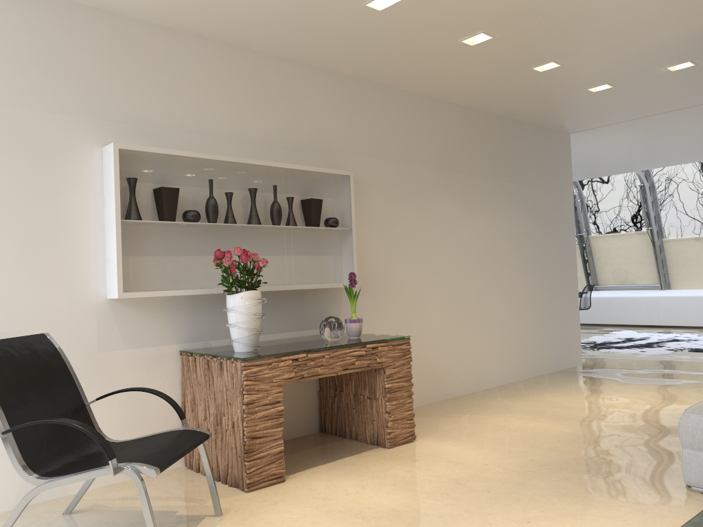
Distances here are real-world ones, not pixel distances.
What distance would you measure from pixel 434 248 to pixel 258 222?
2110 millimetres

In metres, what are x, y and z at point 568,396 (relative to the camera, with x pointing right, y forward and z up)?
(2.02, 5.67, -1.24)

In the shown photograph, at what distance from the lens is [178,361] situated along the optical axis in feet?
13.1

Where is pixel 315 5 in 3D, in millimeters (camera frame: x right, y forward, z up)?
(-226, 3820, 1622)

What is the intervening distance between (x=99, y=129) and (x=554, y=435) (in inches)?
145

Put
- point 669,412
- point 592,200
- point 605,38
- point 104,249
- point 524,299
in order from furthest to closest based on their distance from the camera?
point 592,200 > point 524,299 > point 669,412 > point 605,38 > point 104,249

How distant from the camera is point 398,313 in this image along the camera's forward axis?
540 cm

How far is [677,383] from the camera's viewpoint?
6119 millimetres

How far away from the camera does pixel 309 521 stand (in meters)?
2.97

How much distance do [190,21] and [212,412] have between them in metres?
2.51

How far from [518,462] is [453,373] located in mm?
2132

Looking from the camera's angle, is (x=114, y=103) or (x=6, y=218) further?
(x=114, y=103)

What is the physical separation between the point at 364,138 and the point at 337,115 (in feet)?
1.11

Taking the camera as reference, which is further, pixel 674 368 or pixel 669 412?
pixel 674 368

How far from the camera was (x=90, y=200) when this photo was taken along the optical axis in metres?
3.65

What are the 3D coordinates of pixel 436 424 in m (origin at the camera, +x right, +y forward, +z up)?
(0.68, 4.82, -1.27)

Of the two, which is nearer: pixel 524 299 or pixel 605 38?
pixel 605 38

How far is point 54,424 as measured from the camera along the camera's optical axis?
287 centimetres

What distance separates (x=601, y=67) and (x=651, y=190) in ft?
24.9

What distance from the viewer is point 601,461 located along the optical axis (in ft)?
12.2

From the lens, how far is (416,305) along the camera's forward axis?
556 centimetres

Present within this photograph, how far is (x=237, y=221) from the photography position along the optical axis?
163 inches

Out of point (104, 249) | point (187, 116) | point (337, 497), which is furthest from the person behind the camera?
point (187, 116)
